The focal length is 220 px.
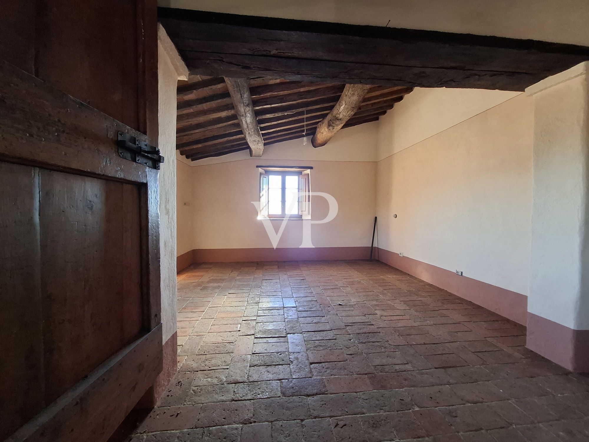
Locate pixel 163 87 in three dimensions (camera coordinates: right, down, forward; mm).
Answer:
(-839, -854, 1430)

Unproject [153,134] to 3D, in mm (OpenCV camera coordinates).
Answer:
(-722, -443, 1143)

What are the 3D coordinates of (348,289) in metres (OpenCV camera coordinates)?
(0.85, 1.06, 3.48)

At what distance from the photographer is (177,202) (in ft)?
14.4

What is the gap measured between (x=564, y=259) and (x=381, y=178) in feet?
12.6

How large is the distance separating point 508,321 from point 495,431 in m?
1.75

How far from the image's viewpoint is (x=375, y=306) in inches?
112

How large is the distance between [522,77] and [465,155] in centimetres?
141

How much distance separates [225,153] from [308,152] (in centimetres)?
192

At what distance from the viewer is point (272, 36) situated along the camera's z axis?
1331 millimetres

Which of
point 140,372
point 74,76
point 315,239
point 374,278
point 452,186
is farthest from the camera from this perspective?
point 315,239

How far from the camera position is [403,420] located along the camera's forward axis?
50.2 inches

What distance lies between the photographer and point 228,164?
5.22 meters

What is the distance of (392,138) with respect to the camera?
4.79 metres

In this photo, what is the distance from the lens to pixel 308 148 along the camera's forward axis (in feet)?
17.4

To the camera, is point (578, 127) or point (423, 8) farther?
point (578, 127)

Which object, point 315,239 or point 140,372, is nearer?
point 140,372

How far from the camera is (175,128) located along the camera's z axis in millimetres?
1608

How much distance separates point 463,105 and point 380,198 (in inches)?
99.5

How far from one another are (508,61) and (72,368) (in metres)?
2.87

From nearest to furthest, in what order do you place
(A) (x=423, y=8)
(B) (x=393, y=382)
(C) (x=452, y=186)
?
1. (A) (x=423, y=8)
2. (B) (x=393, y=382)
3. (C) (x=452, y=186)

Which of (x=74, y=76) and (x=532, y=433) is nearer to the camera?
(x=74, y=76)

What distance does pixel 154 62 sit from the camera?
3.68ft
